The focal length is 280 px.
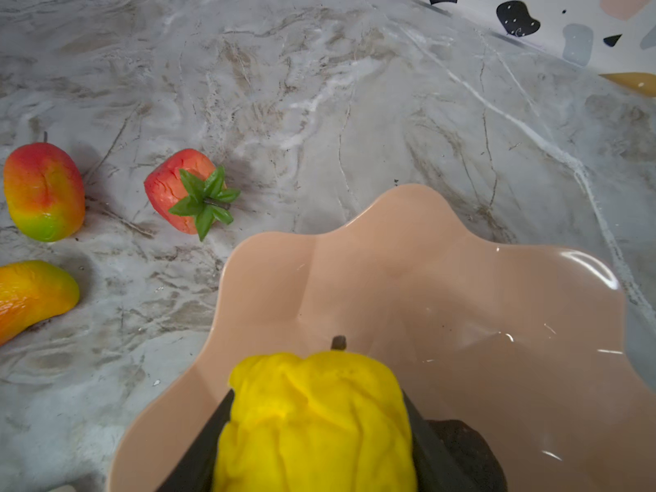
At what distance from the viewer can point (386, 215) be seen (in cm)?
15.8

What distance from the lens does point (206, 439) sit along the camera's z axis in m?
0.063

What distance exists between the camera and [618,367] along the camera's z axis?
143 mm

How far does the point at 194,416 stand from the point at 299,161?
18.7 centimetres

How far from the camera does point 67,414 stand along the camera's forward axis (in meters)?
0.168

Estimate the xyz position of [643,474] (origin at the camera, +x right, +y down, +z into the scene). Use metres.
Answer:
(0.136, 0.092, 0.128)

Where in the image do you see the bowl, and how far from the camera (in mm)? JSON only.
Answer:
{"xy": [396, 263], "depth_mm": 171}

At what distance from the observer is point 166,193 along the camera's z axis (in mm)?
174

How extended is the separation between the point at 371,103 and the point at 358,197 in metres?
0.099

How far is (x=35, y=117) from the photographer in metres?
0.247

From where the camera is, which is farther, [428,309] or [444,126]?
[444,126]

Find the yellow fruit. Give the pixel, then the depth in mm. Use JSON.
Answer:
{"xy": [311, 443], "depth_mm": 57}

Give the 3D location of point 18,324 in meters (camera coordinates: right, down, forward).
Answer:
(-0.195, 0.047, 0.165)

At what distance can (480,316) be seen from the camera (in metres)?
0.170

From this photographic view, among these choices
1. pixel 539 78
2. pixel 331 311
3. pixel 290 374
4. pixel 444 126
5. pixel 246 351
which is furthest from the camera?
pixel 539 78

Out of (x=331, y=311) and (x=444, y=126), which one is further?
(x=444, y=126)

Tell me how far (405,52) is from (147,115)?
26.8cm

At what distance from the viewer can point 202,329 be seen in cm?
18.9

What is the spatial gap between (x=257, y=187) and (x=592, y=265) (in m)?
0.217
